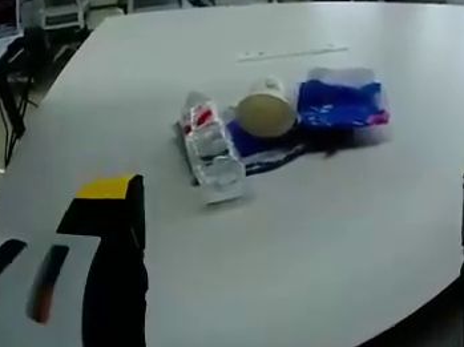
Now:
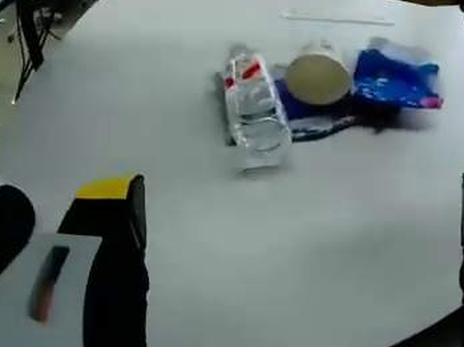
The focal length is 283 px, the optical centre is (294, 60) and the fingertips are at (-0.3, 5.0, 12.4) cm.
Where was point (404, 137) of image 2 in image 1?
[356, 155]
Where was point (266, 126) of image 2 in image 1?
[224, 164]
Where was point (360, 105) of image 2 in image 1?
[311, 132]
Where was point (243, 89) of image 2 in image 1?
[199, 134]
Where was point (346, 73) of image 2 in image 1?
[289, 107]
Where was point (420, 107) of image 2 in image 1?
[367, 124]
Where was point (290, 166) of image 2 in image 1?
[250, 197]
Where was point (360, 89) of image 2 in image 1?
[306, 118]
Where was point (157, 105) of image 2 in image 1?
[129, 157]
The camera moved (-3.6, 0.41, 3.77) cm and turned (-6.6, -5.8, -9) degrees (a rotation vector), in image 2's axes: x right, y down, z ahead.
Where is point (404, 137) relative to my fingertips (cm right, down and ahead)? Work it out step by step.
Match in image 1: (356, 155)
Lens distortion: too large to triangulate
Depth by eye ~ 32.7 cm
Right of the camera ~ 13.8 cm
Down from the camera ~ 9.7 cm
Offset = (right, down, depth) - fingertips = (13.8, 9.7, 32.7) - (-0.3, 5.0, 12.4) = (14.1, 4.7, 20.3) cm
Between the fingers? no
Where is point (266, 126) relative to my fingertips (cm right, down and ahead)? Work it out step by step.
Match in image 1: (224, 164)
Lens distortion: too large to triangulate
Depth by eye ~ 27.8 cm
Right of the camera = (x - centre x) * depth / focal length = (266 - 294) * 27.8 / 283 = -2.8 cm
Down from the camera = (y - centre y) * depth / focal length = (126 - 60) * 27.8 / 283 = 6.5 cm
Offset = (right, down, depth) - fingertips = (-2.8, 6.5, 27.8) - (-0.3, 5.0, 12.4) = (-2.5, 1.5, 15.4) cm
Between the fingers? no
